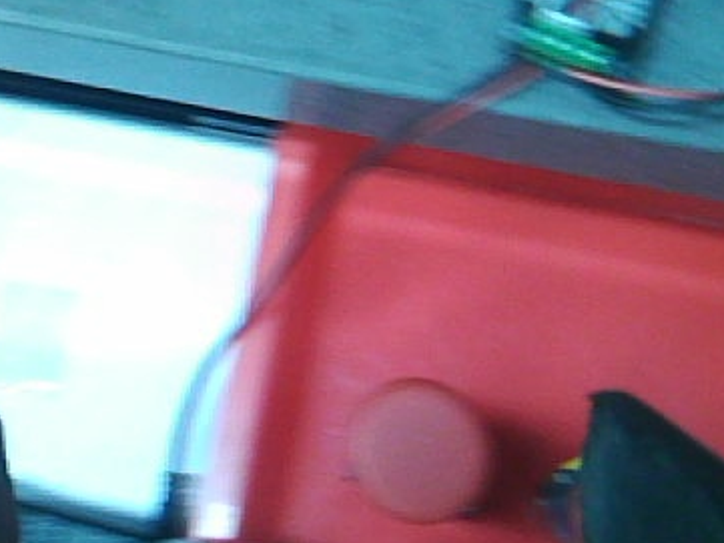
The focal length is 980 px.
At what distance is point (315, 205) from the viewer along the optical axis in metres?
0.329

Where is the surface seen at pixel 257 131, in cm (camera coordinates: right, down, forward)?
(-3.9, -5.2, 35.9)

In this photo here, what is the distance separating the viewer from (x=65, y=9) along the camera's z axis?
27.1 cm

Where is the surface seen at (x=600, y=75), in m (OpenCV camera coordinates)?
(0.062, -0.051, 0.257)

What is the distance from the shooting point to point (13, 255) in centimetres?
35.6

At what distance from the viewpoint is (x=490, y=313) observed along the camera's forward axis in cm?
34.0

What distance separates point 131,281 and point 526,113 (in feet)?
0.536

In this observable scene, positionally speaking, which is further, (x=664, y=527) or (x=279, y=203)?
(x=279, y=203)

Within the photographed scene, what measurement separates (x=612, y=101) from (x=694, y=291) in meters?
0.108

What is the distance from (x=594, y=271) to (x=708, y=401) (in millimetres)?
55

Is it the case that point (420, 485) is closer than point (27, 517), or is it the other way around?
point (420, 485)

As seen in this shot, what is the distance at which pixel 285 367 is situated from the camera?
0.317 meters

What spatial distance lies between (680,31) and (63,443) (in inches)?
9.29

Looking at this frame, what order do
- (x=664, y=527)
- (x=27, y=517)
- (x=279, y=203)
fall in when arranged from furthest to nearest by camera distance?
(x=279, y=203), (x=27, y=517), (x=664, y=527)

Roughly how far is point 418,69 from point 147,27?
0.077 meters

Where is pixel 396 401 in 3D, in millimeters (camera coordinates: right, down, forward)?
(9, 34, 261)

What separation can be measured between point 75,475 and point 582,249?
19.0 cm

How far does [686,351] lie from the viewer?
1.105 ft

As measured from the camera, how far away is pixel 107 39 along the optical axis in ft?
0.885

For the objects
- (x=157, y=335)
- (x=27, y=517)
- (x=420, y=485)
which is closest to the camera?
(x=420, y=485)

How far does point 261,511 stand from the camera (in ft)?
1.035

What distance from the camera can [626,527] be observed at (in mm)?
106

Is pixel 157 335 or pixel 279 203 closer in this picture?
pixel 279 203
